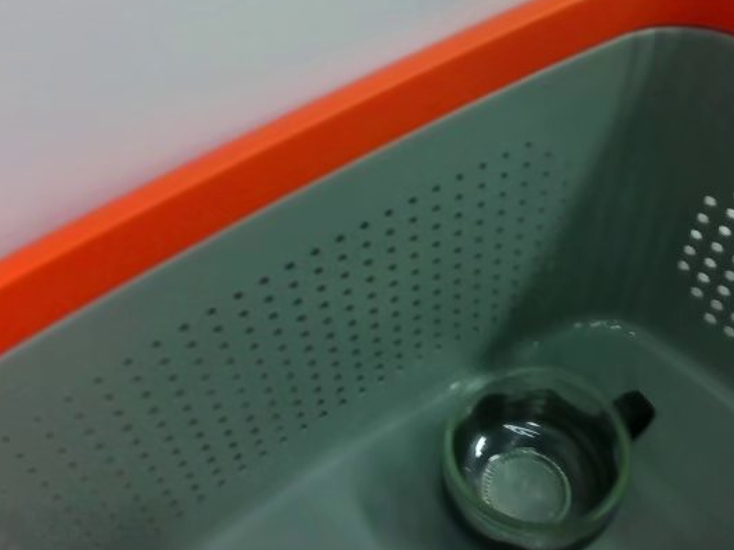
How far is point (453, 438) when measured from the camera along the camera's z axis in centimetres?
34.7

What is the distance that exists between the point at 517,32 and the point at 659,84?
2.89 inches

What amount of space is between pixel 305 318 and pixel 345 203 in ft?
0.167

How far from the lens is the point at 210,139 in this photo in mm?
243

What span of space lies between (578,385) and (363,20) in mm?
181

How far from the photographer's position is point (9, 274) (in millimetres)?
219

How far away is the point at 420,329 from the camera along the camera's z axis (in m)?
0.355

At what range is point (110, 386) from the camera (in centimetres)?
26.4

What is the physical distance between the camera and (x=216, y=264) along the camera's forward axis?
257 millimetres

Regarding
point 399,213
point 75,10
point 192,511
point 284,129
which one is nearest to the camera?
point 75,10

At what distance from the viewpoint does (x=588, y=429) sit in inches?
13.96

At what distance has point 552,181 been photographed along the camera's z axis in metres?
0.333

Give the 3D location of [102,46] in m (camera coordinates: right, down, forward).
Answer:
(-0.064, -0.056, 0.211)

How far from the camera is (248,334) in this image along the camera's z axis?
28.8cm

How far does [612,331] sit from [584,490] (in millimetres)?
87

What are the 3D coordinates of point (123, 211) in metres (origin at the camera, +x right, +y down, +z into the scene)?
(-0.065, -0.017, 0.228)

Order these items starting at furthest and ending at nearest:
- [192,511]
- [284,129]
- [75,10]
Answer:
[192,511] → [284,129] → [75,10]

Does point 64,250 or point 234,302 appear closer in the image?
point 64,250

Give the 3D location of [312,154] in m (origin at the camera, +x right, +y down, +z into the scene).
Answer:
(-0.016, -0.035, 0.251)

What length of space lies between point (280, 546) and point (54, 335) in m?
0.166

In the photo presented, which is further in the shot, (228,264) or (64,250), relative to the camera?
(228,264)

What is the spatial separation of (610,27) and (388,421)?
196mm

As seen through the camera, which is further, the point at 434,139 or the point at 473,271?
the point at 473,271
